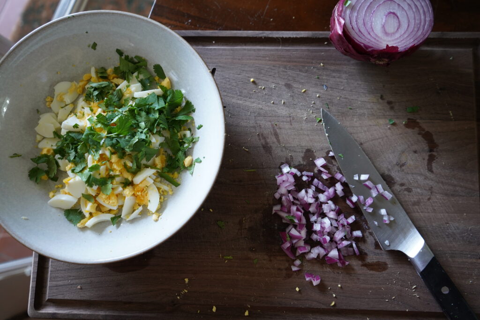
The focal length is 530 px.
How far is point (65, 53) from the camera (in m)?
0.48
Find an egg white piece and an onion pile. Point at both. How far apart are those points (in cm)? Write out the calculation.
Egg white piece: at (147, 93), depth: about 47.6 cm
Onion pile: at (315, 218), depth: about 49.2 cm
Offset in the image plane: about 18.9 cm
Depth offset = 49.2 - 47.6 = 1.6 cm
Distance = sqrt(offset in the image plane^2 + depth offset^2) = sqrt(18.9^2 + 1.6^2) = 19.0 cm
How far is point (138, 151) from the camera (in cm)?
45.7
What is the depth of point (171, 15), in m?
0.53
